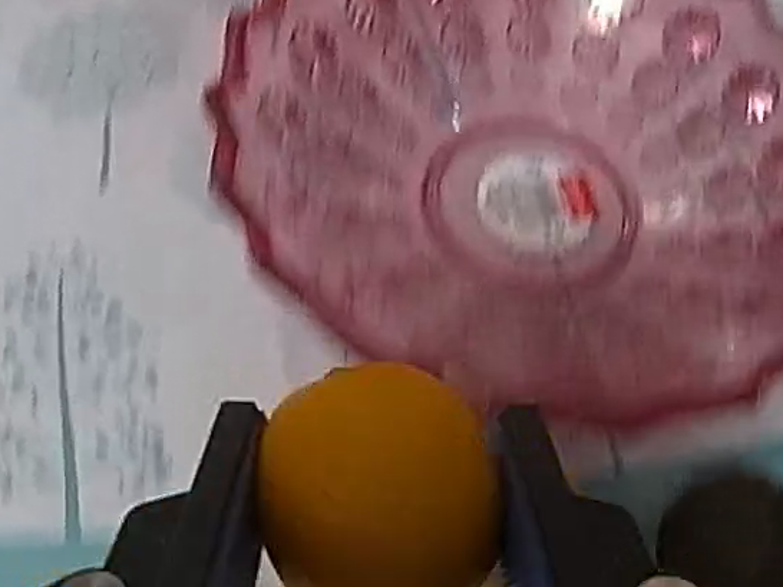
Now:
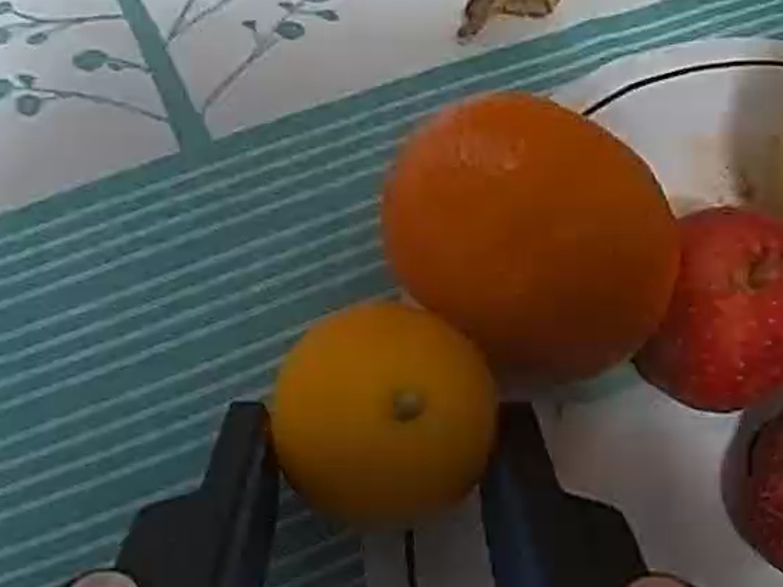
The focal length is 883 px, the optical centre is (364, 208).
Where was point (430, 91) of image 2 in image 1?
hidden
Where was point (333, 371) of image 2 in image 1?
out of view
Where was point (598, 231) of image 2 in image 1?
out of view
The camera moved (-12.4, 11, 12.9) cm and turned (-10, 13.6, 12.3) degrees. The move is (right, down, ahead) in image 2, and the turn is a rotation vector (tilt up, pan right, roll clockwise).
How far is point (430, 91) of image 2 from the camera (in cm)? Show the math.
Match in image 1: hidden, so can't triangulate
Estimated depth ≈ 16.9 cm
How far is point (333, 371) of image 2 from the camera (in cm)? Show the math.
Match in image 1: out of view, so can't triangulate
Estimated depth ≈ 10.5 cm
